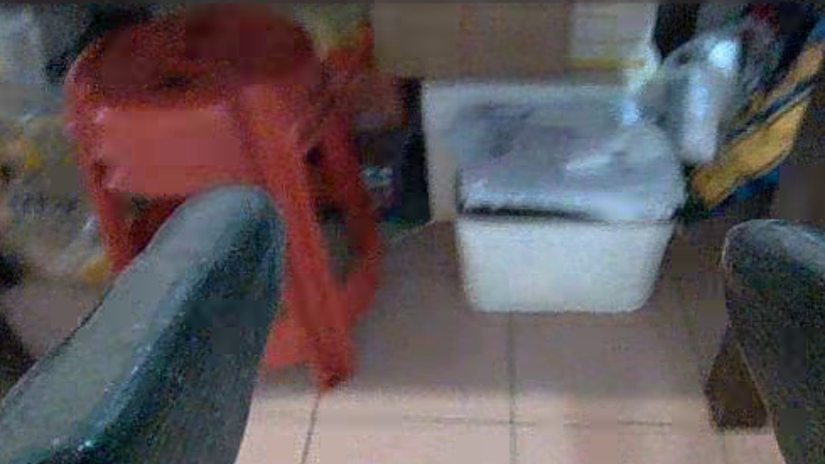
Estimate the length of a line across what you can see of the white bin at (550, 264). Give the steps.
Physical span ≈ 29.2 cm
Edge pixels: (461, 262), (659, 268)
Span in the image = sqrt((659 - 461)^2 + (268 - 262)^2) = 198 px
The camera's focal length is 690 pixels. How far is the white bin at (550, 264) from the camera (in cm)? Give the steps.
Distance = focal length * physical span / span in the image = 690 * 29.2 / 198 = 101.8 cm
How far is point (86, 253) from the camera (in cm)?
116.1
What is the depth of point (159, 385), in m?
0.062
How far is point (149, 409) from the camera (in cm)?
6.1
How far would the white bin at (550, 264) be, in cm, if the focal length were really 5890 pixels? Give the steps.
Distance = focal length * physical span / span in the image = 5890 * 29.2 / 198 = 868.6 cm
